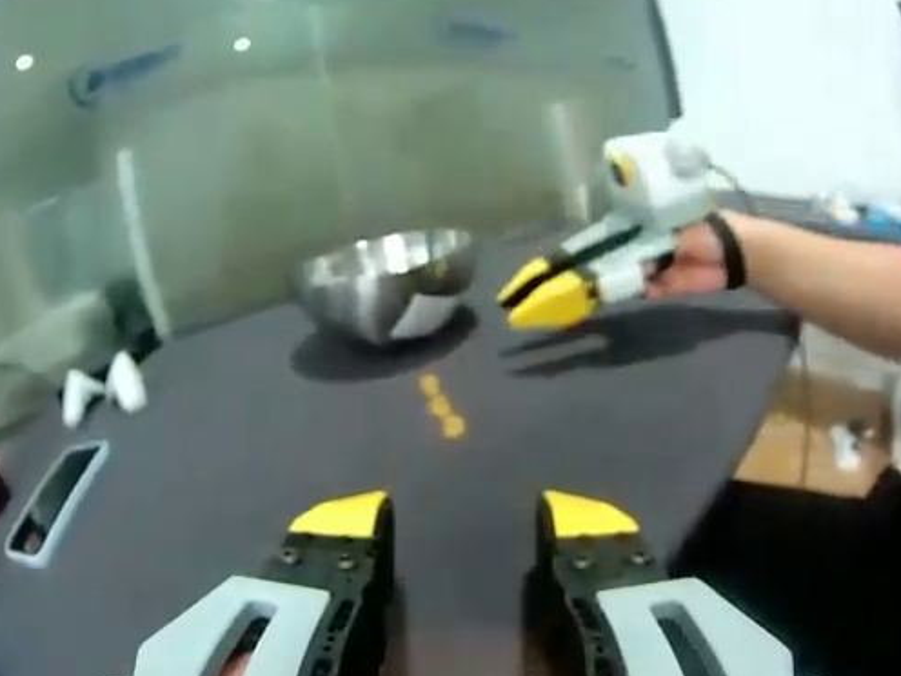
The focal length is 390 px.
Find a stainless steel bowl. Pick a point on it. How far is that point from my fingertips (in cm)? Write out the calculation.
Where the fingertips would meet: pixel (458, 460), depth ≈ 12.4 cm
Stainless steel bowl: pixel (384, 289), depth ≈ 30.2 cm
Forward = object depth - fingertip depth = 30.2 - 12.4 = 17.8 cm
Right of the fingertips ≈ -6.2 cm
Down from the fingertips ≈ -6.8 cm
Total distance = √(forward² + right² + down²) = √(17.8² + (-6.2)² + (-6.8)²) = 20.0 cm
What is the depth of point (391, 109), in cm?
73.6
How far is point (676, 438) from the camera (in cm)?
19.2
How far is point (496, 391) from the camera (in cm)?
27.8
